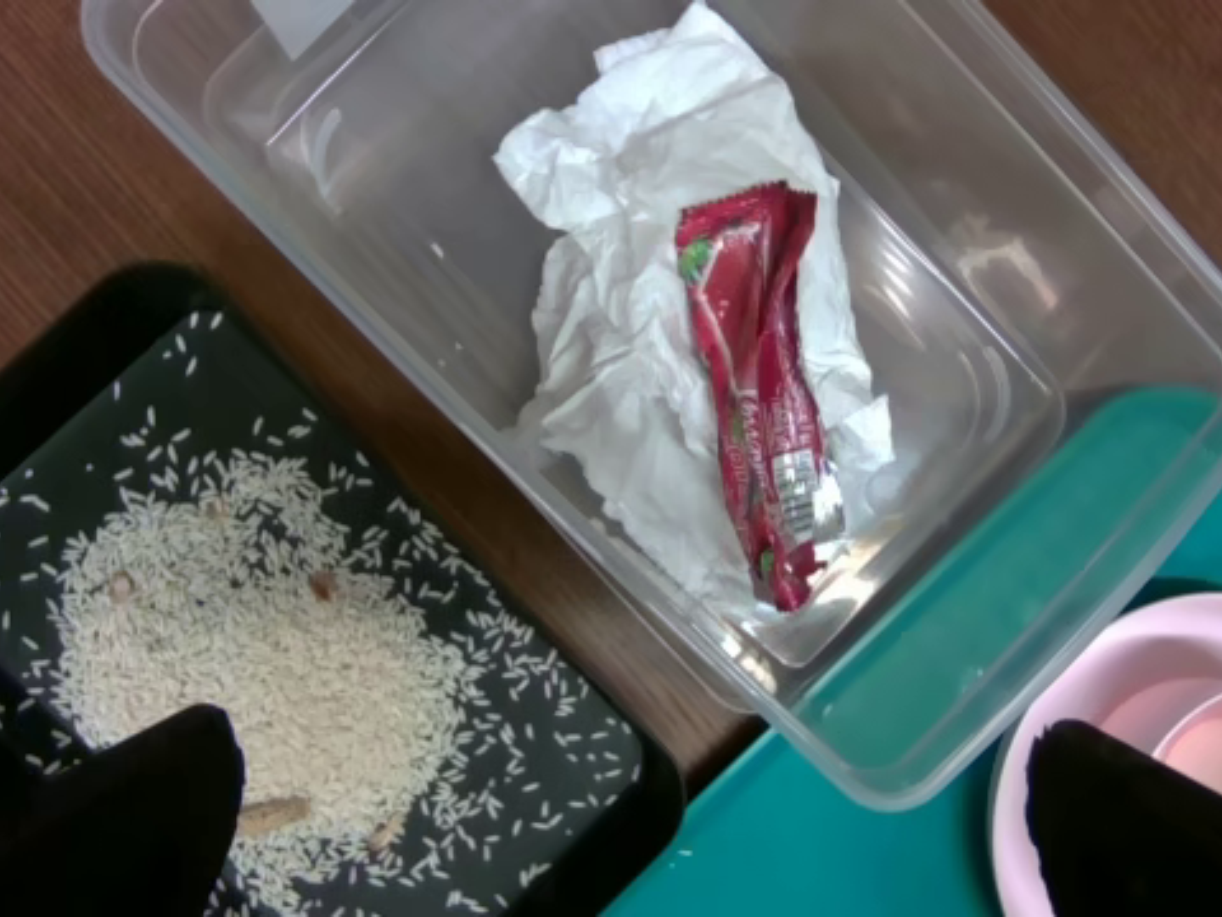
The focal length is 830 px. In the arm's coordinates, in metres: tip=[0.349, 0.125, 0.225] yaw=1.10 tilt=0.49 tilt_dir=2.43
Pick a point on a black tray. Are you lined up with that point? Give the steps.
Black tray: pixel (29, 441)
Spot straight below the gripper: (559, 555)
Offset right in the image: about -0.195 m
Offset up in the image: about 0.041 m
Image right, in the arm's axes = (cos(yaw), sin(yaw)) = (cos(1.10), sin(1.10)) = (0.454, 0.891)
Image up, in the arm's axes = (-sin(yaw), cos(yaw)) = (-0.891, 0.454)
Move = offset right * image right + offset up * image up = -0.195 * (0.454, 0.891) + 0.041 * (-0.891, 0.454) = (-0.125, -0.155) m
Target = tip + move = (0.349, 0.125) + (-0.125, -0.155) = (0.224, -0.030) m
Length of the move = sqrt((-0.125)^2 + (-0.155)^2) = 0.199 m
Lined up (within 0.02 m)? 0.199 >= 0.02, so no
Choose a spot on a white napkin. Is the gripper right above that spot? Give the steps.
White napkin: pixel (678, 131)
Spot straight below the gripper: (559, 555)
Offset right in the image: about 0.038 m
Offset up in the image: about 0.153 m
Image right, in the arm's axes = (cos(yaw), sin(yaw)) = (cos(1.10), sin(1.10)) = (0.454, 0.891)
Image up, in the arm's axes = (-sin(yaw), cos(yaw)) = (-0.891, 0.454)
Move = offset right * image right + offset up * image up = 0.038 * (0.454, 0.891) + 0.153 * (-0.891, 0.454) = (-0.119, 0.103) m
Target = tip + move = (0.349, 0.125) + (-0.119, 0.103) = (0.230, 0.228) m
Length of the move = sqrt((-0.119)^2 + 0.103^2) = 0.157 m
Lined up (within 0.02 m)? 0.157 >= 0.02, so no
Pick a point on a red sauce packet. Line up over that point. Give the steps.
Red sauce packet: pixel (742, 233)
Spot straight below the gripper: (559, 555)
Offset right in the image: about 0.056 m
Offset up in the image: about 0.111 m
Image right, in the arm's axes = (cos(yaw), sin(yaw)) = (cos(1.10), sin(1.10)) = (0.454, 0.891)
Image up, in the arm's axes = (-sin(yaw), cos(yaw)) = (-0.891, 0.454)
Move = offset right * image right + offset up * image up = 0.056 * (0.454, 0.891) + 0.111 * (-0.891, 0.454) = (-0.073, 0.100) m
Target = tip + move = (0.349, 0.125) + (-0.073, 0.100) = (0.276, 0.225) m
Length of the move = sqrt((-0.073)^2 + 0.100^2) = 0.124 m
Lined up before moving (within 0.02 m)? 0.124 >= 0.02, so no
